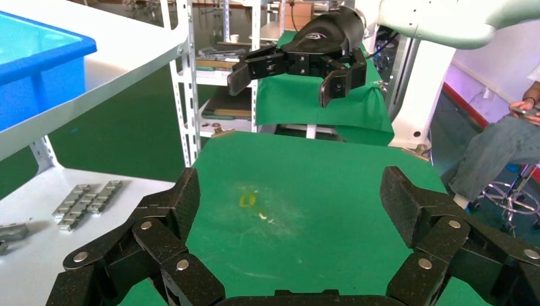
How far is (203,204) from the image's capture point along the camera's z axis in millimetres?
587

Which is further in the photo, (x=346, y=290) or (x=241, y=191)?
(x=241, y=191)

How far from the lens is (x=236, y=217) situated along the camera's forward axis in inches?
22.15

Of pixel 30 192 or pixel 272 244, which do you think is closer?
pixel 272 244

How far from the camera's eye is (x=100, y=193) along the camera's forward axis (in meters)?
0.748

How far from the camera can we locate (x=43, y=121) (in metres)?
0.300

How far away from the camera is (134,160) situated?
212.3 cm

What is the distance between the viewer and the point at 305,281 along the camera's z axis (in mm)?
458

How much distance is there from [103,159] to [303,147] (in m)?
1.877

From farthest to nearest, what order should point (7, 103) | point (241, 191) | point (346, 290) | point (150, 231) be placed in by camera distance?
point (241, 191)
point (346, 290)
point (7, 103)
point (150, 231)

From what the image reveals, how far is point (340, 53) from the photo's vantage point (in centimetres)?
37.8

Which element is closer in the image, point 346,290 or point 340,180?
point 346,290

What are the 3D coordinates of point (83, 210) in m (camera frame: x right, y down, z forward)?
(-0.456, 0.140, 0.693)

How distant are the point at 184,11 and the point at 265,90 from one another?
0.906 m

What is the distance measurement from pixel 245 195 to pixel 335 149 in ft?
1.001

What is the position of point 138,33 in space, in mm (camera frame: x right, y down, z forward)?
(-271, -246, 589)

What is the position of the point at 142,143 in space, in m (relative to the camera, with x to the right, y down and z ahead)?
(-1.025, -0.080, 2.309)

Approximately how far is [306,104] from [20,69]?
51.63 inches

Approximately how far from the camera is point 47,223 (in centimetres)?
67.0

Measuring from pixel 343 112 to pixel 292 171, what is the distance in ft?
2.921

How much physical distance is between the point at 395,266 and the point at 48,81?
557 mm

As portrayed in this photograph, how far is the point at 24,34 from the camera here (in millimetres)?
342

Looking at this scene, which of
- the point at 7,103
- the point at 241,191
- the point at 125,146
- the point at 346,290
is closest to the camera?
the point at 7,103
